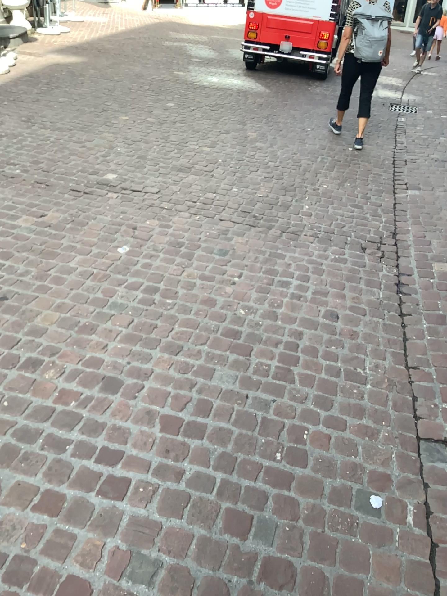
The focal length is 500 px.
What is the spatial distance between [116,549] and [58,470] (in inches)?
13.9

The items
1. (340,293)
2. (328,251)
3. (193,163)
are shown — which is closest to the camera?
(340,293)

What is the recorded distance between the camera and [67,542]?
1486mm

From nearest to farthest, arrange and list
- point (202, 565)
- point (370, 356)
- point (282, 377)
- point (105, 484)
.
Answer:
point (202, 565), point (105, 484), point (282, 377), point (370, 356)

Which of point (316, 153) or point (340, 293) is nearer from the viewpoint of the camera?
point (340, 293)

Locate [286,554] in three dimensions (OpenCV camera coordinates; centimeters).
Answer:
(19, 79, 151)

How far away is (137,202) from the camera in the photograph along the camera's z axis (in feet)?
11.7

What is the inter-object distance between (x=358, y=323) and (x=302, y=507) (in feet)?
3.76

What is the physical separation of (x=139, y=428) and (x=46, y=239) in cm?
161

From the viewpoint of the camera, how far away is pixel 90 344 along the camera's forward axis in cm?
224

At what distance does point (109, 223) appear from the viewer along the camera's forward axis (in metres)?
3.26

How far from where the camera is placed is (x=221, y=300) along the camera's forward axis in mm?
2623

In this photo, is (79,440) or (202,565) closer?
(202,565)

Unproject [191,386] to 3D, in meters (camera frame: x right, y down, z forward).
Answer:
(-0.13, 0.39, 2.07)

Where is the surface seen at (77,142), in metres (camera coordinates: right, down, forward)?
(-1.36, -1.40, 4.66)

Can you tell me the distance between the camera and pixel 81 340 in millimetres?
2264

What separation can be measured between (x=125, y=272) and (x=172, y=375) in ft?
2.84

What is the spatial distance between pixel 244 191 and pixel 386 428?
2427 millimetres

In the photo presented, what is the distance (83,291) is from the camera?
259cm

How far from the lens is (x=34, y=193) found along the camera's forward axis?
3.57 m

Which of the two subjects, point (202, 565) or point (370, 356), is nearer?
point (202, 565)

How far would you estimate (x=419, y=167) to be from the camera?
15.6 ft

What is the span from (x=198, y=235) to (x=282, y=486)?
1.88m
